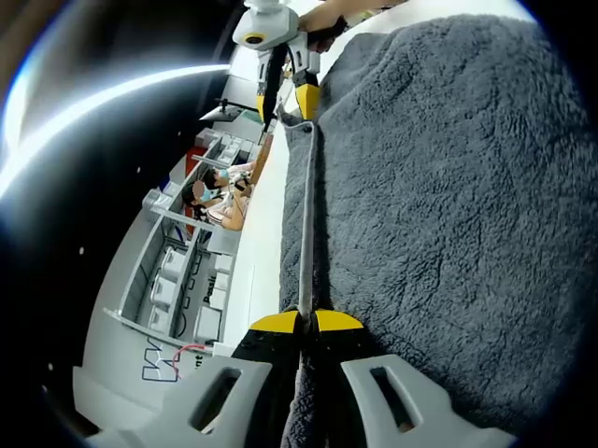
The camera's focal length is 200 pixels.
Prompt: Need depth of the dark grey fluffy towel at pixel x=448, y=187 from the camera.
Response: 62 millimeters

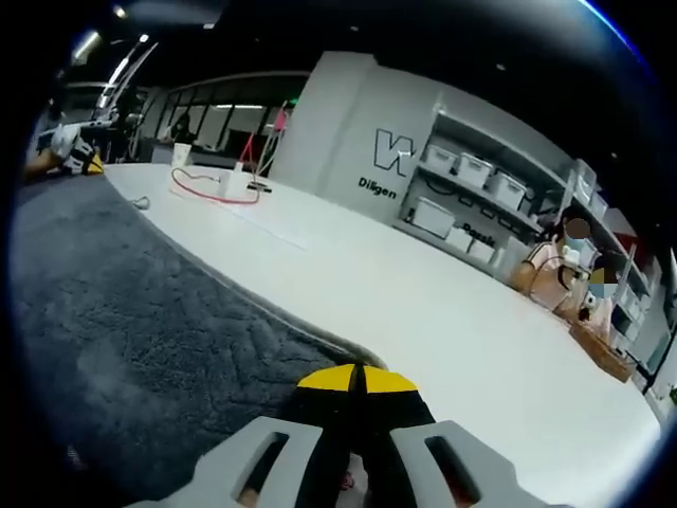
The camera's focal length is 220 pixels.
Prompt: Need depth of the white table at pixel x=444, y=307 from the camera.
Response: 282 millimeters

